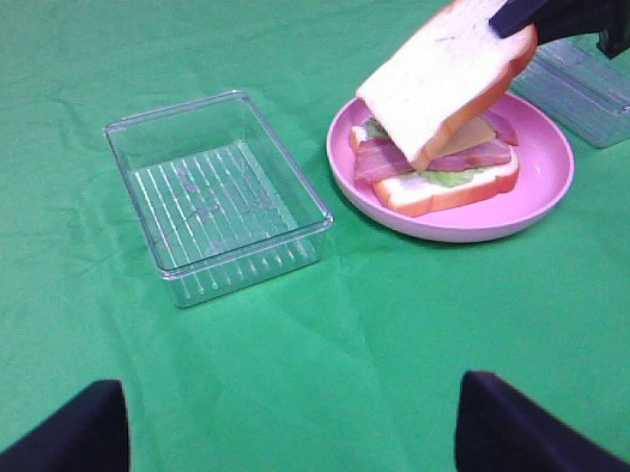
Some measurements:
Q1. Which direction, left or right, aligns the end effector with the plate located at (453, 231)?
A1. right

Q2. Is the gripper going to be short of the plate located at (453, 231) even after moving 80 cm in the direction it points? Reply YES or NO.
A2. NO

